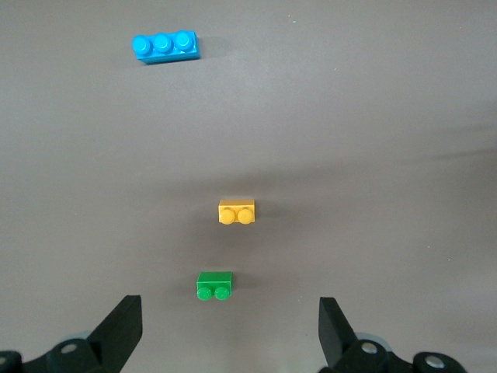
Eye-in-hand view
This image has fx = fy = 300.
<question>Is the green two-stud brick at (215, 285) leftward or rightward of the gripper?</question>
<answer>Left</answer>
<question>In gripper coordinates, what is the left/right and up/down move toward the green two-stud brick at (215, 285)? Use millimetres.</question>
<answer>55 millimetres to the left, then 146 millimetres down</answer>
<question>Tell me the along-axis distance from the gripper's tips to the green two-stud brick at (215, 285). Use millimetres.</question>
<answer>374 millimetres</answer>
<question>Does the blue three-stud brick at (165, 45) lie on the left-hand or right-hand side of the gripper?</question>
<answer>Left</answer>
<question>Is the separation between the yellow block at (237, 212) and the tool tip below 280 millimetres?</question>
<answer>No</answer>
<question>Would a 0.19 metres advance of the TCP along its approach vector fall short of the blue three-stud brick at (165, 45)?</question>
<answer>Yes</answer>
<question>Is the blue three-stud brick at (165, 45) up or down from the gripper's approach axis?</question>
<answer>Up</answer>
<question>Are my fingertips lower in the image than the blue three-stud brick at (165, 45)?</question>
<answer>Yes</answer>
